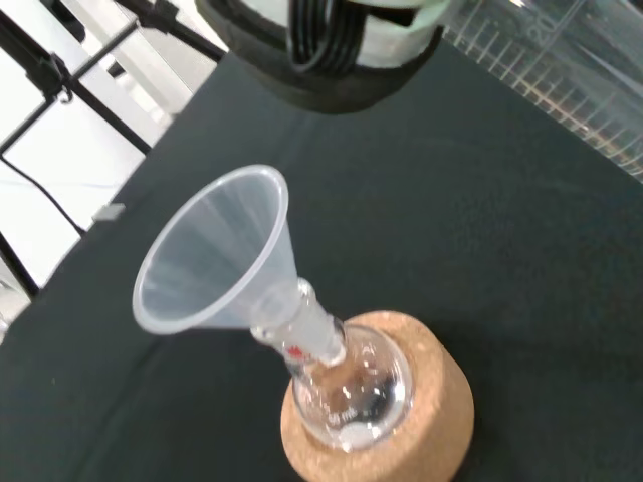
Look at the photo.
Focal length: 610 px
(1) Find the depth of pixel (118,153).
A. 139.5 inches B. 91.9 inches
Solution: B. 91.9 inches
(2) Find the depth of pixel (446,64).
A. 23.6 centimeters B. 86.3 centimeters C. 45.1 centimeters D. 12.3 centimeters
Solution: C. 45.1 centimeters
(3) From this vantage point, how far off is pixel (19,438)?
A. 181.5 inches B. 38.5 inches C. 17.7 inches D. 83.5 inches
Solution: C. 17.7 inches
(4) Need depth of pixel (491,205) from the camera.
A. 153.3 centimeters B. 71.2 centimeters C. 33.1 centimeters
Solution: C. 33.1 centimeters
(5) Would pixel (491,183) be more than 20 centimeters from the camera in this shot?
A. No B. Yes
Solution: B. Yes
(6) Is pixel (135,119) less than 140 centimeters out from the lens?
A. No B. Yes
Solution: A. No
